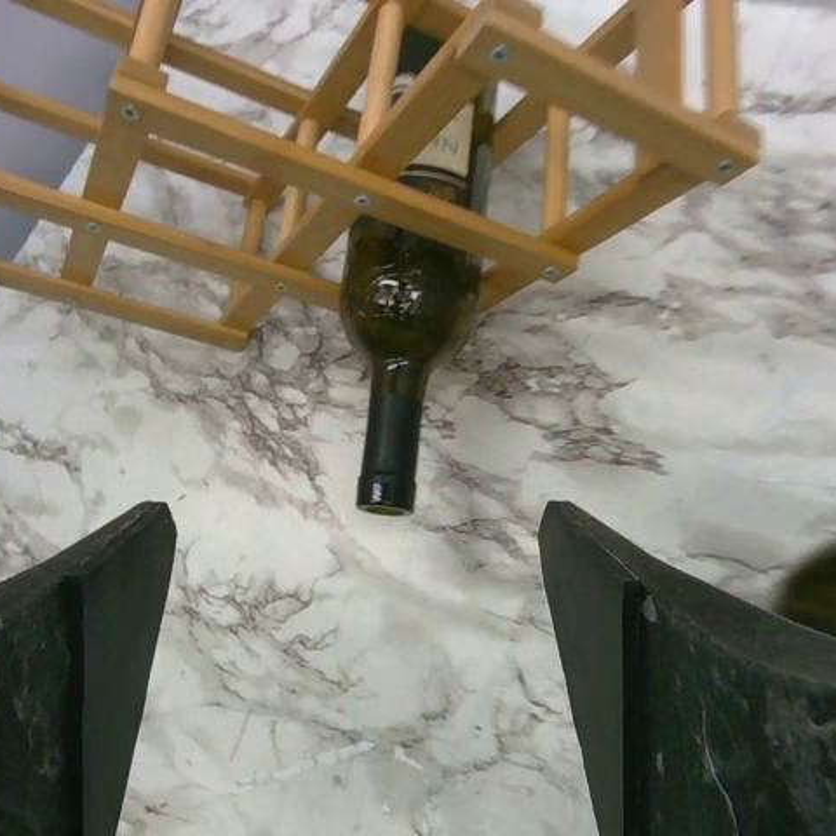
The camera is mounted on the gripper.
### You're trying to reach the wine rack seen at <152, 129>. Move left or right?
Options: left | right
left

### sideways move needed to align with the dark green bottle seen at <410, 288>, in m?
Right 0.018 m

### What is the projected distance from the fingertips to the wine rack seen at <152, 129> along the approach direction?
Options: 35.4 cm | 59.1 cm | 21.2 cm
21.2 cm

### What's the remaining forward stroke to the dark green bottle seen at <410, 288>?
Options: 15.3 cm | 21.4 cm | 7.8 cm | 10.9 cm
21.4 cm

